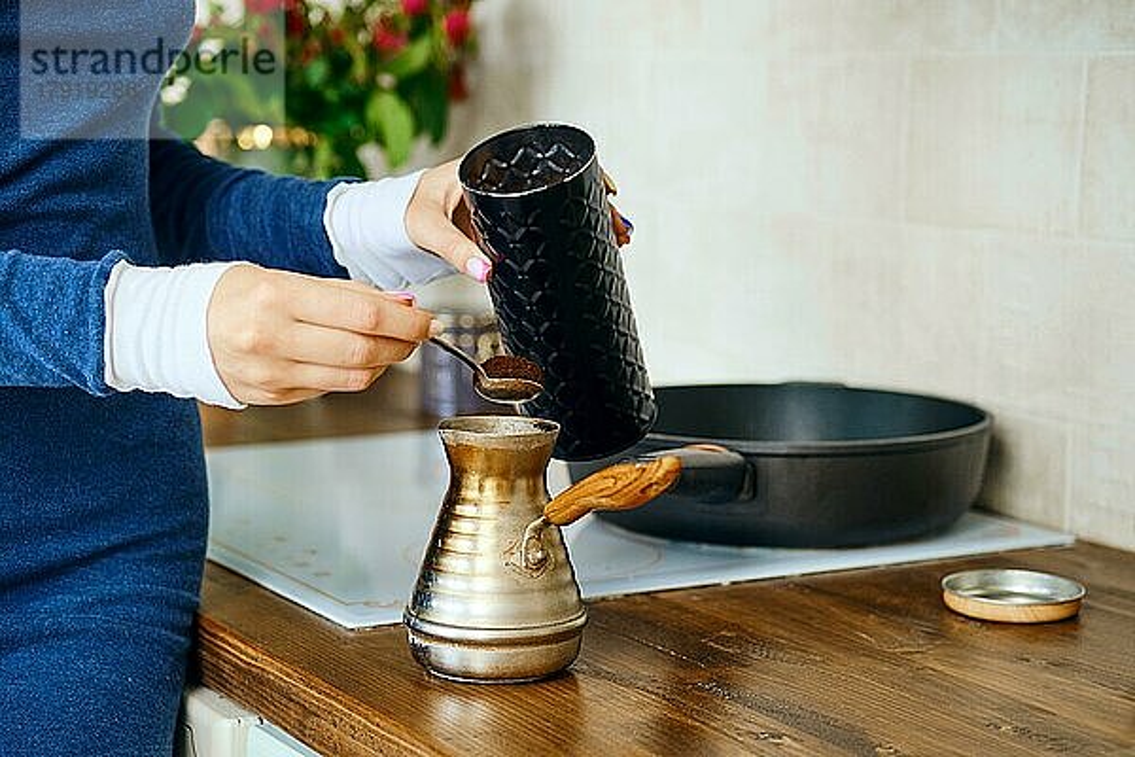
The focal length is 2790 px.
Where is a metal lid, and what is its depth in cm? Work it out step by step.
Pixel: (1012, 595)
Edge pixels: (942, 591), (1082, 598)
Size in pixels = √((1082 - 942)² + (598 - 591)²) = 140 px
True size ≈ 8.5 cm
Depth = focal length · true size / size in pixels = 2790 · 8.5 / 140 = 169.4 cm
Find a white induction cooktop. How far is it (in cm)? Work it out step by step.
Pixel: (396, 500)
Edge pixels: (214, 515), (1069, 538)
Size in pixels = √((1069 - 214)² + (538 - 515)²) = 855 px
True size ≈ 57.9 cm
Depth = focal length · true size / size in pixels = 2790 · 57.9 / 855 = 188.9 cm
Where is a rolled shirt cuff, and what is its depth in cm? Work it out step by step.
Pixel: (163, 332)
Edge pixels: (142, 267), (184, 396)
Size in pixels = √((184 - 142)² + (396 - 267)²) = 136 px
True size ≈ 7.0 cm
Depth = focal length · true size / size in pixels = 2790 · 7.0 / 136 = 143.6 cm
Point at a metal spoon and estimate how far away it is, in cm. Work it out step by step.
Pixel: (500, 375)
Edge pixels: (430, 341), (540, 392)
Size in pixels = √((540 - 430)² + (392 - 341)²) = 121 px
True size ≈ 6.7 cm
Depth = focal length · true size / size in pixels = 2790 · 6.7 / 121 = 154.5 cm
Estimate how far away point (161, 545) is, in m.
1.683
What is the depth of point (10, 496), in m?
1.630
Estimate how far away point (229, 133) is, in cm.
252.5
